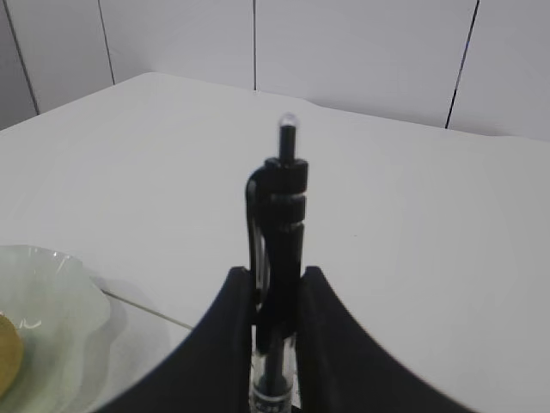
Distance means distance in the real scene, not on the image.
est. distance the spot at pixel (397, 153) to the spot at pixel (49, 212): 51.3 centimetres.
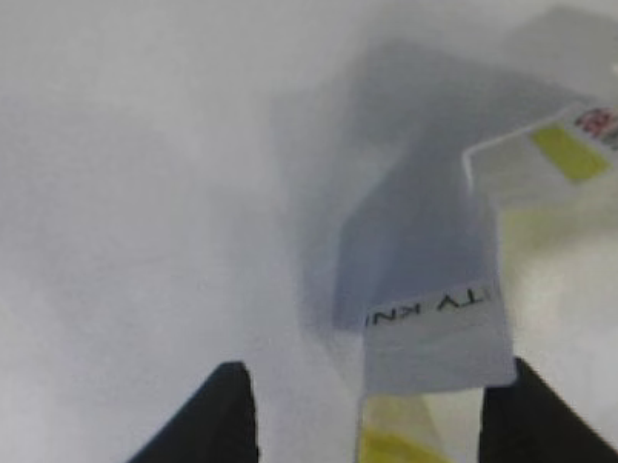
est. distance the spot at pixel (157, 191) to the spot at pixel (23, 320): 3.8 centimetres.
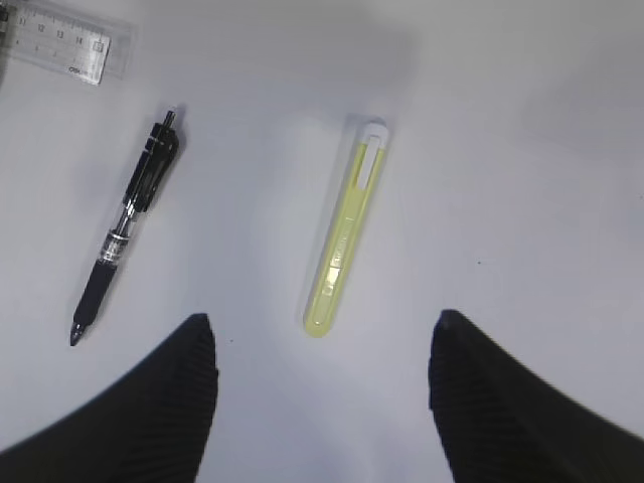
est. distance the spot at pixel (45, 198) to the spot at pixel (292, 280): 14.7 centimetres.
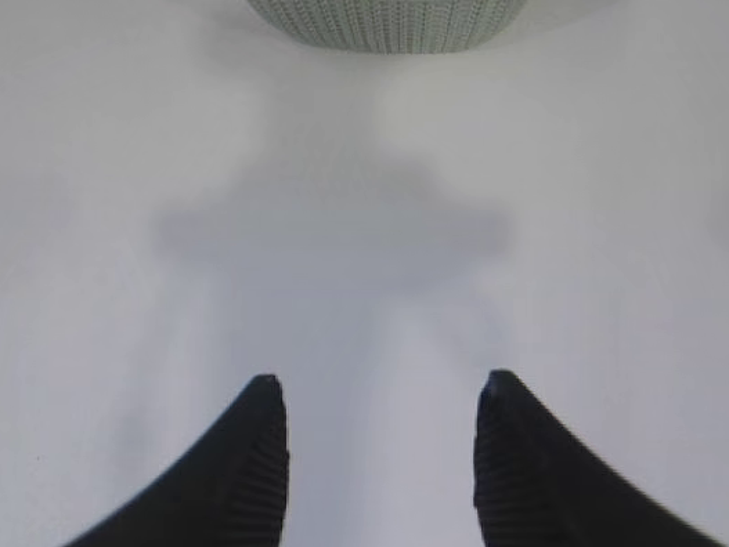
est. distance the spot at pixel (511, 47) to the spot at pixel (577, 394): 17.3 centimetres.
